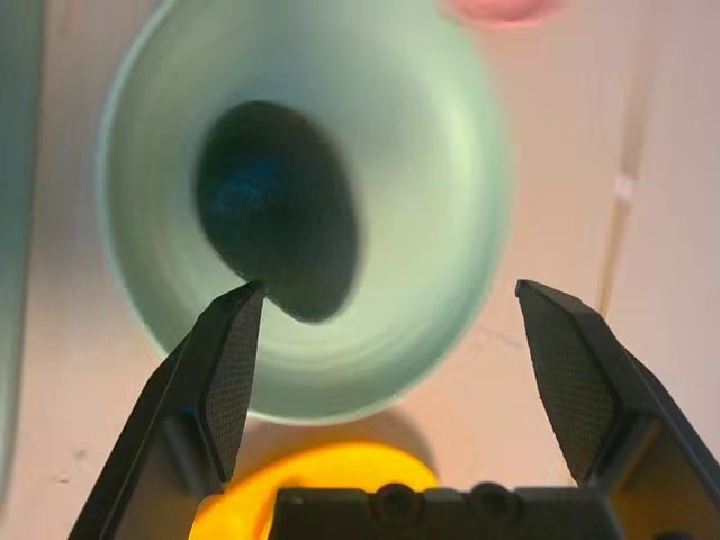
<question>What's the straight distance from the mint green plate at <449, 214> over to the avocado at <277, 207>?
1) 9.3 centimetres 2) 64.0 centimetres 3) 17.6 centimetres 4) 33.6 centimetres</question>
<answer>1</answer>
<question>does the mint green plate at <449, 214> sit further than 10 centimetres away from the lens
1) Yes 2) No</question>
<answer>1</answer>
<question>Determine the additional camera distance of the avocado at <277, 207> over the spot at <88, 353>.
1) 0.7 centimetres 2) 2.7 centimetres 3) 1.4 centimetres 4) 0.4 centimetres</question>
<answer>2</answer>
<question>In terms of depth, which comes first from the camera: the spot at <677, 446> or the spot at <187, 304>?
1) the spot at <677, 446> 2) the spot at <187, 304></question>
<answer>1</answer>
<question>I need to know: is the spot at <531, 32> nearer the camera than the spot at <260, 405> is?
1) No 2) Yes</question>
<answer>1</answer>
